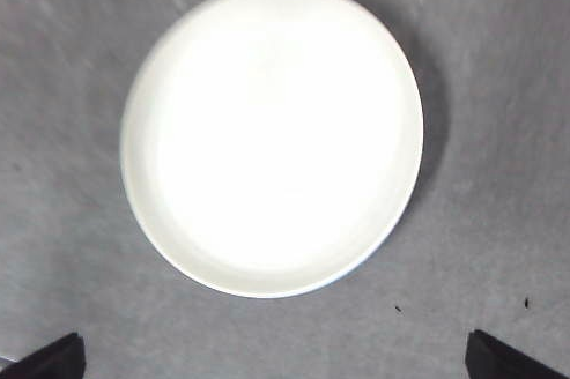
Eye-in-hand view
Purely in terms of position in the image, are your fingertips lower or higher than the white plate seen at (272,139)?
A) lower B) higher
A) lower
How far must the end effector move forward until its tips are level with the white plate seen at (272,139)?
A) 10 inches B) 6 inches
A) 10 inches
